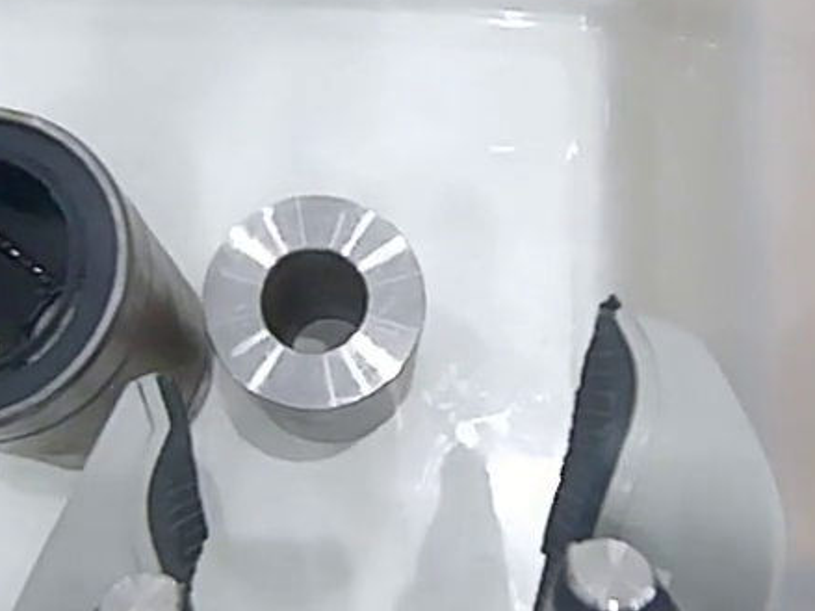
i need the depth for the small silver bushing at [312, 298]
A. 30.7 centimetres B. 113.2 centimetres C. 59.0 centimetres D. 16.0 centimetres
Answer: D
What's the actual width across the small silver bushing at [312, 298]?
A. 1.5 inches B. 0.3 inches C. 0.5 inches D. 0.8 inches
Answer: A
